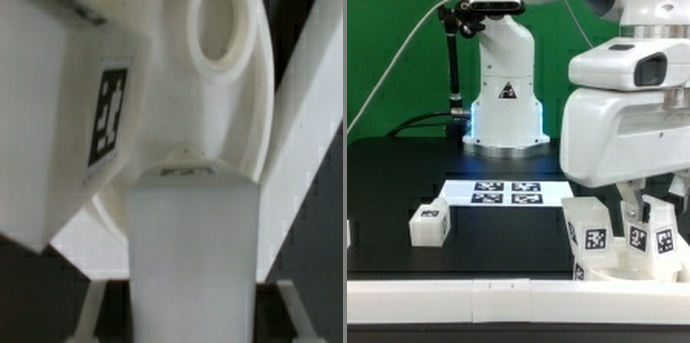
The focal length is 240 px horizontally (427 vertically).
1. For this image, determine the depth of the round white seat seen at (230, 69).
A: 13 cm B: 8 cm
A
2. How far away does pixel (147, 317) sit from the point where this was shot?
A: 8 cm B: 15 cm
A
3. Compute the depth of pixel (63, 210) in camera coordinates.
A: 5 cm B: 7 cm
B
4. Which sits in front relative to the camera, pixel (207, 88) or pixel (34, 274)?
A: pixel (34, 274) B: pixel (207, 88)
B
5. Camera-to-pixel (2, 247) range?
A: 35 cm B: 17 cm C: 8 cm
B
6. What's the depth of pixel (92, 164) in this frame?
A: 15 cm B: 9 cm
B
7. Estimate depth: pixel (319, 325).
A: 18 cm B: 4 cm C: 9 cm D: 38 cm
A
